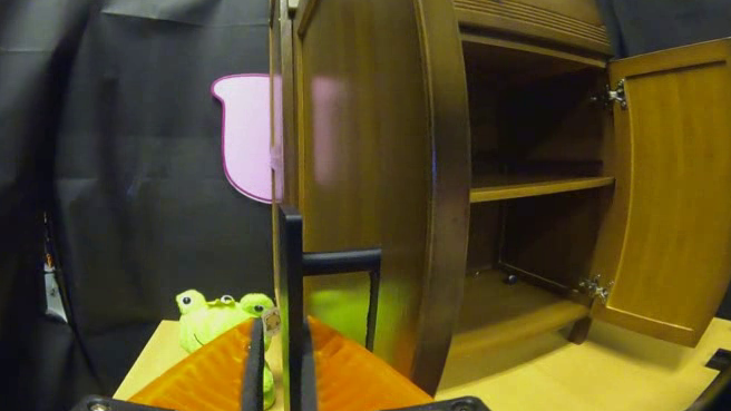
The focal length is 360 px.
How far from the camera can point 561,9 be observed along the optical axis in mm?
404

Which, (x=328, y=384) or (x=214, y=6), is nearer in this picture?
(x=328, y=384)

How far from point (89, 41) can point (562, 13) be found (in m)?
0.802

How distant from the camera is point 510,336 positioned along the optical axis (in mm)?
555

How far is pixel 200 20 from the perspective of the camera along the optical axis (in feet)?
1.936

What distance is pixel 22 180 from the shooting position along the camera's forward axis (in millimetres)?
341

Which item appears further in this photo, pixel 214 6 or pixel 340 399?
pixel 214 6

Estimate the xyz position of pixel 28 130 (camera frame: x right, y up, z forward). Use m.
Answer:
(-0.489, 0.108, 0.338)

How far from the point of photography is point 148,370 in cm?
47.7

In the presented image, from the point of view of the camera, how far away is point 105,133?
0.495 metres

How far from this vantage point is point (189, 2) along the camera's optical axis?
563 mm

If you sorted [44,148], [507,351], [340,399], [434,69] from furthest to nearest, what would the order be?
[507,351] → [44,148] → [434,69] → [340,399]

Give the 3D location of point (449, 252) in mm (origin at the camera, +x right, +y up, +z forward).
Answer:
(33, -21, 134)

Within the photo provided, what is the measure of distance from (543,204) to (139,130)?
84.1 centimetres

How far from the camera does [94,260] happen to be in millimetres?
484

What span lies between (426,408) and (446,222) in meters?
0.077

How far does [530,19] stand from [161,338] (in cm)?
88.9
